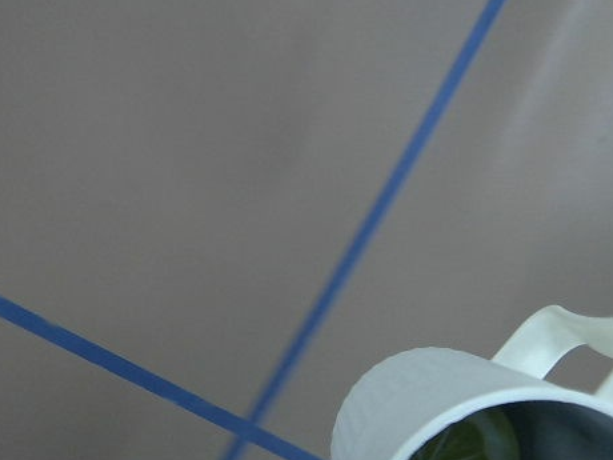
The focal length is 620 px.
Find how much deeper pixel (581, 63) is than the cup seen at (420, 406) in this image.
22.0 centimetres
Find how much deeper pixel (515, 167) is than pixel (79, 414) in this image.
5.2 centimetres
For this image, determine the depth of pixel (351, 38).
36.7 centimetres
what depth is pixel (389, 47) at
37.2 centimetres
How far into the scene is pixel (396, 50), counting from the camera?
37.3 centimetres
